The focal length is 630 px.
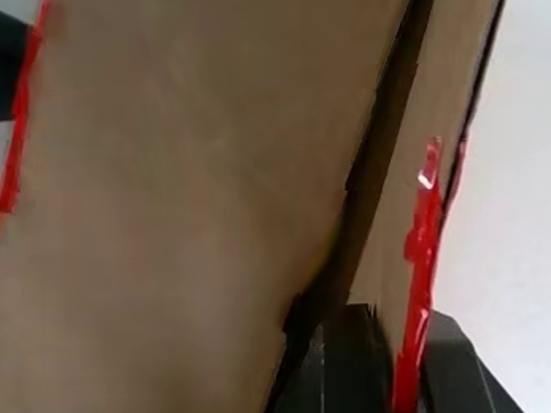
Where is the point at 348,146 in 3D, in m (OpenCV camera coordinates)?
(0.013, -0.010, 0.109)

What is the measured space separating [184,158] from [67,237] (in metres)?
0.02

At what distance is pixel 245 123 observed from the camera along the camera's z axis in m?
0.11

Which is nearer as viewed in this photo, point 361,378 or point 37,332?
point 361,378

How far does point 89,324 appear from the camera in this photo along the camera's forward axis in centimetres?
10.8

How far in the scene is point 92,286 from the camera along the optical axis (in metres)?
0.11

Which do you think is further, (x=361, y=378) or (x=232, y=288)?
(x=232, y=288)

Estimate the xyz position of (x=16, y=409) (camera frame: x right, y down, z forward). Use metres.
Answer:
(-0.044, 0.034, 0.105)

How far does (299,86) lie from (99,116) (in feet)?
0.11

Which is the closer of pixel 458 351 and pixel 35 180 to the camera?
pixel 458 351

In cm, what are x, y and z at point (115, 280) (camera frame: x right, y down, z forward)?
(-2.8, 1.3, 10.9)

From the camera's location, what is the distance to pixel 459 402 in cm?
6.2

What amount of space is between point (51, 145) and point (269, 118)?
0.04 meters

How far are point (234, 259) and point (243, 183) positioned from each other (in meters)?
0.01

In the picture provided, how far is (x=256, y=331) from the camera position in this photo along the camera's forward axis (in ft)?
0.36

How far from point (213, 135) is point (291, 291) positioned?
3.0 centimetres

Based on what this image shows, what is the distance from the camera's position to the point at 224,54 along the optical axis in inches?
4.33

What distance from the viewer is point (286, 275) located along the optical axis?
0.11 m

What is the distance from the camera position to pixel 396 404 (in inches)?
2.49

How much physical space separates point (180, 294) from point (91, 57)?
0.04 metres

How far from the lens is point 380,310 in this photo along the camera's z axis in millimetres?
82
